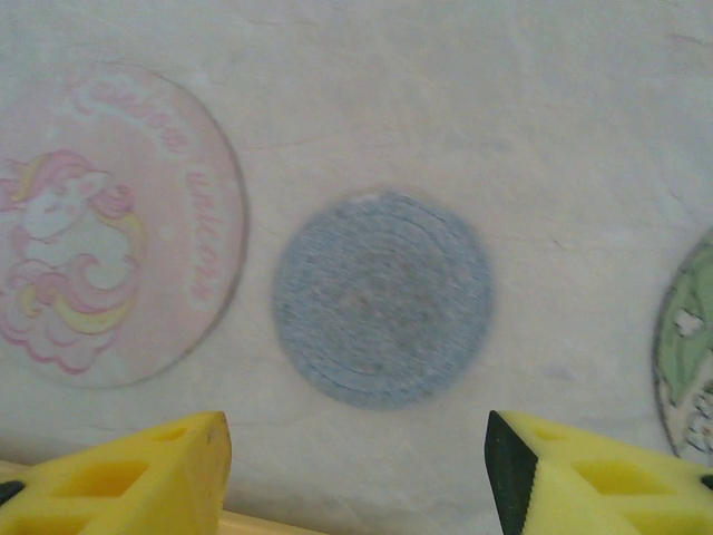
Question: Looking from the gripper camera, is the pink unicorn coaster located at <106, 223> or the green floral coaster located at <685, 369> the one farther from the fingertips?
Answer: the pink unicorn coaster

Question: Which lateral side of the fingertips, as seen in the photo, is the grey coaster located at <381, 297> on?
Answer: right

